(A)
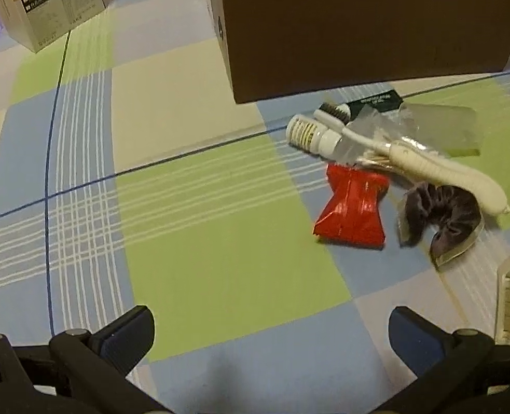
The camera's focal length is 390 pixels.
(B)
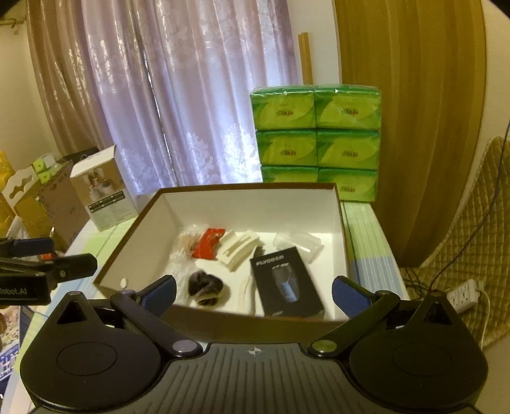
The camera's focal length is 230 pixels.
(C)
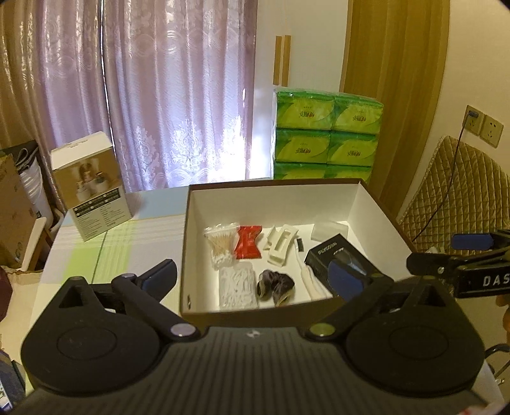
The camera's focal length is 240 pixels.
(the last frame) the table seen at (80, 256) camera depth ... 39 centimeters
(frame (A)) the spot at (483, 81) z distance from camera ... 38 centimeters
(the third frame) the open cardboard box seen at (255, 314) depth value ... 23 centimeters
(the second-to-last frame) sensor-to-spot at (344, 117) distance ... 41 centimeters
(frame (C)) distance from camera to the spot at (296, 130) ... 51 centimeters
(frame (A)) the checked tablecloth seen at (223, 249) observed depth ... 29 centimeters
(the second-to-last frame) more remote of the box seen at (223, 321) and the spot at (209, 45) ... The spot at (209, 45)
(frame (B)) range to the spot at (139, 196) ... 68 centimeters
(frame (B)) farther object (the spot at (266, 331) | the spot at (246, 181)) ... The spot at (246, 181)
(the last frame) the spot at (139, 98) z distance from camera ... 109 centimeters
